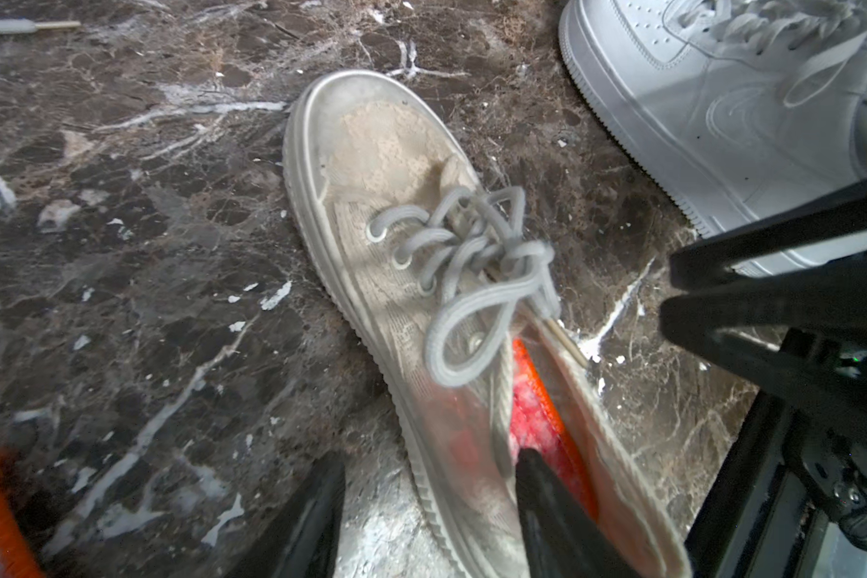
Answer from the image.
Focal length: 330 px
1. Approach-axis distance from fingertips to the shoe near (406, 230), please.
About 7 cm along the axis.
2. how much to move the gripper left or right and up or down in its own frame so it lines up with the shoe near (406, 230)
The gripper should go 1 cm to the left and 4 cm up.
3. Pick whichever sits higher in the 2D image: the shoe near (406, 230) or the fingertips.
In the 2D image, the shoe near (406, 230) appears higher than the fingertips.
